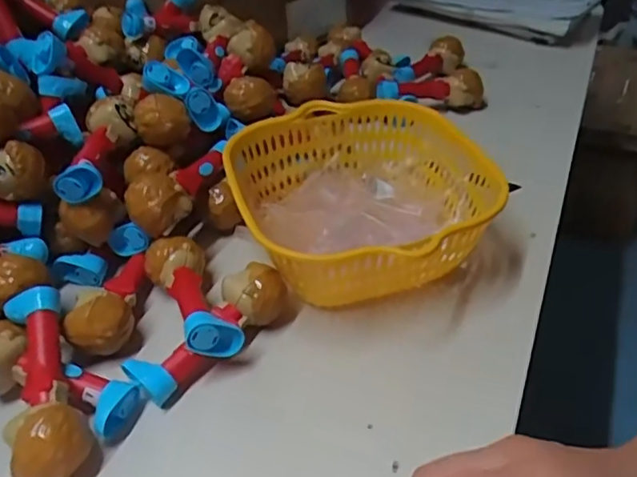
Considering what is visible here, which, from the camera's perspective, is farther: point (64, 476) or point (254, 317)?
point (254, 317)

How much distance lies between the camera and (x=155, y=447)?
0.373 m

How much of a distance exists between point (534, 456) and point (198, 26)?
539 mm

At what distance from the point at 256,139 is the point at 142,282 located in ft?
0.508

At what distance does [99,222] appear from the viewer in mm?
451

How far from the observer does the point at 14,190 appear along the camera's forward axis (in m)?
0.432

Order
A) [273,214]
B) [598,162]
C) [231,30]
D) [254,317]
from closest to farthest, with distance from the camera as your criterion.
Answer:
[254,317] → [273,214] → [231,30] → [598,162]

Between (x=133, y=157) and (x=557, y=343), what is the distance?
5.149 feet

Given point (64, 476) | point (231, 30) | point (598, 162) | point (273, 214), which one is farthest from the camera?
point (598, 162)

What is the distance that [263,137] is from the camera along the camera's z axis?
509 mm

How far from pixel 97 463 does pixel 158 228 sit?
0.170 m

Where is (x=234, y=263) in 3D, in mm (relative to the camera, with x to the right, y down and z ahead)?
(-72, 21, 493)

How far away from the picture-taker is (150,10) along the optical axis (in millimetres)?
687

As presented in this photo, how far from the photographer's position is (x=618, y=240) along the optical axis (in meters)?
1.593

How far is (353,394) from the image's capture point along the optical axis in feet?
1.398

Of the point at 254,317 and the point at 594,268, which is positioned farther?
the point at 594,268

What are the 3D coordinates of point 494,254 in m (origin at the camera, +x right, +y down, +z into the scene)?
(0.144, 0.013, 0.477)

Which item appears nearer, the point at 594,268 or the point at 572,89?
the point at 572,89

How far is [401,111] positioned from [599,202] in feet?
3.824

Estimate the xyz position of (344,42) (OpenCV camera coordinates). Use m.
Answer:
(0.033, -0.249, 0.740)

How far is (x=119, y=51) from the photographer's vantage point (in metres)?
0.571

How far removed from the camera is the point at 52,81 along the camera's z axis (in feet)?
1.588

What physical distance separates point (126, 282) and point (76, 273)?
55mm
